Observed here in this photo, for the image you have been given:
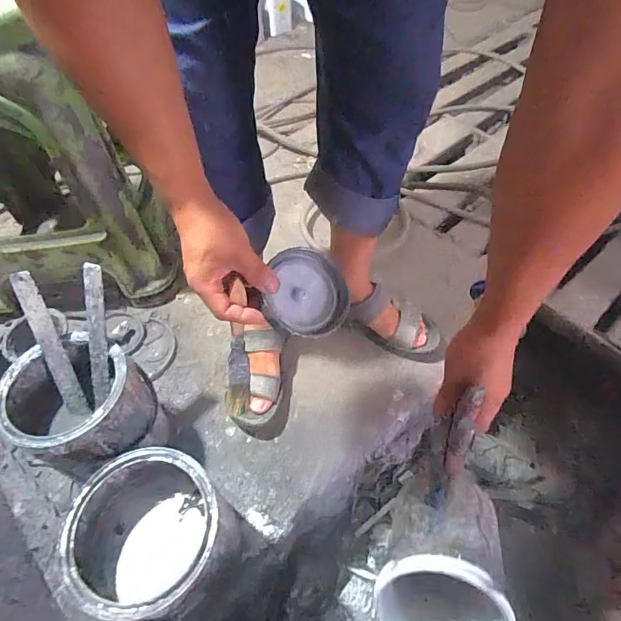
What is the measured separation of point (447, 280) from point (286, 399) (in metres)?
0.466

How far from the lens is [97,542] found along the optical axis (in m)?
0.512

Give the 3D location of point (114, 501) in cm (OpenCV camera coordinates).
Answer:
(-25.1, 24.5, 54.2)

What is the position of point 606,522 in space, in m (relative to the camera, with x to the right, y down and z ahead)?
(0.519, 0.372, 0.743)

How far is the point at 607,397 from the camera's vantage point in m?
0.874

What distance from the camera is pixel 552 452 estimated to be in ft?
2.944

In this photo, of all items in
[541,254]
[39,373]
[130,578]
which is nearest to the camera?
[541,254]

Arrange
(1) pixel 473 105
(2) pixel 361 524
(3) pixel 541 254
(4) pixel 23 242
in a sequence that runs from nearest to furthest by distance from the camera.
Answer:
1. (3) pixel 541 254
2. (4) pixel 23 242
3. (2) pixel 361 524
4. (1) pixel 473 105

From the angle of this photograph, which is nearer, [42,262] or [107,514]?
[107,514]

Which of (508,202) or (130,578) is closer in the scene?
(508,202)

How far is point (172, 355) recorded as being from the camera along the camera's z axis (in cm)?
82.0

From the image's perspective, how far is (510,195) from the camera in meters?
0.341

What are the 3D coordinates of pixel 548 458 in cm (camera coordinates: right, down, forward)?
(50.2, 31.3, 89.6)

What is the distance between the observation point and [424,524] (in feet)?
1.077

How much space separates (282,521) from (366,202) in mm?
506

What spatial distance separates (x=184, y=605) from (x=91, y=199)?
0.612 metres

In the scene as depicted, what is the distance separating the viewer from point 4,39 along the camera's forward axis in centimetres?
54.6

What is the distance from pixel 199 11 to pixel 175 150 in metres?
0.165

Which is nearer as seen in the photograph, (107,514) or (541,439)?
(107,514)

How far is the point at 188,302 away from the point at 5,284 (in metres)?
0.342

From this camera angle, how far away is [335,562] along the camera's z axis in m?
0.811

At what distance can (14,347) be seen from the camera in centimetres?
67.3

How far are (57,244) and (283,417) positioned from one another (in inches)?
19.49
